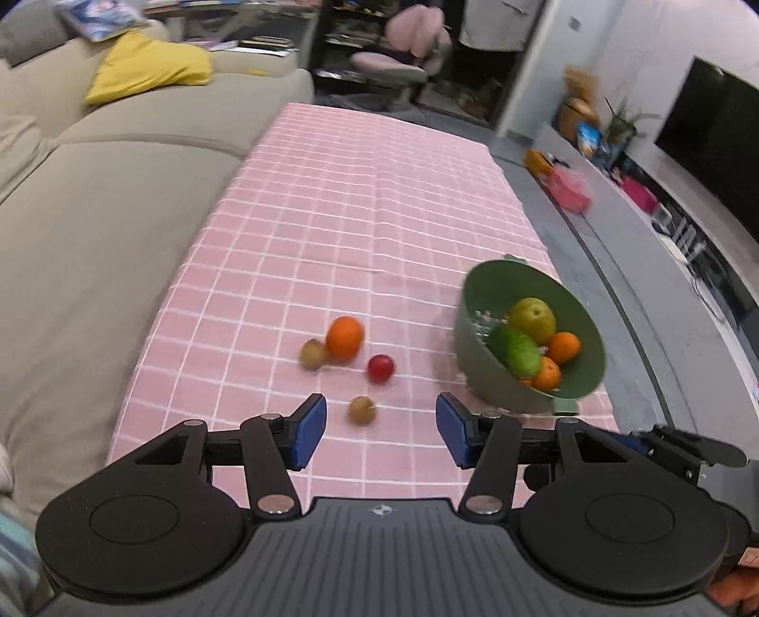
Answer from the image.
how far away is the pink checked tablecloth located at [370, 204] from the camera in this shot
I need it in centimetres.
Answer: 57.4 centimetres
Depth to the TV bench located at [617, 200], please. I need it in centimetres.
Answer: 162.4 centimetres
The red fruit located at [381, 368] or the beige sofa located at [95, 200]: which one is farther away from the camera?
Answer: The beige sofa
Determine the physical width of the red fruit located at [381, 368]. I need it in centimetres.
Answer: 2.9 centimetres
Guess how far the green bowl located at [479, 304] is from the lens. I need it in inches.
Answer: 17.4 inches
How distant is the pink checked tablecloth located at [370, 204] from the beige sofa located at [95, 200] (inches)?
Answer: 19.1 inches
